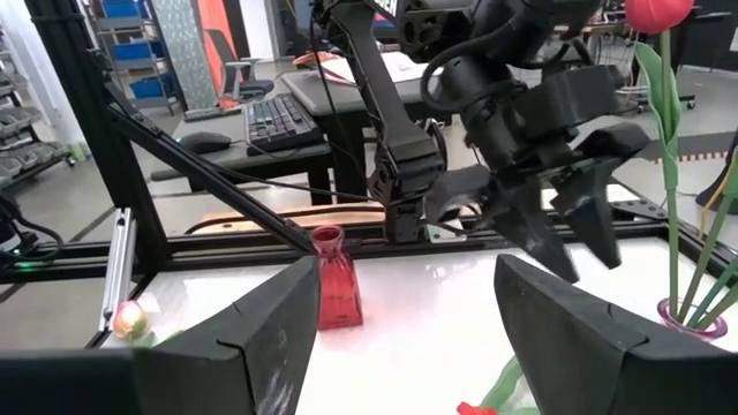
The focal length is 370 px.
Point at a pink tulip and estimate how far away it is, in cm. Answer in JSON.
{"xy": [654, 16], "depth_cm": 22.7}
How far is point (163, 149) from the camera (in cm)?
45.5
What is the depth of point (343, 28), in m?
0.482
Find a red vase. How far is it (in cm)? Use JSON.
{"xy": [339, 315], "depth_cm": 41.0}
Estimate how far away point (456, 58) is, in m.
0.316
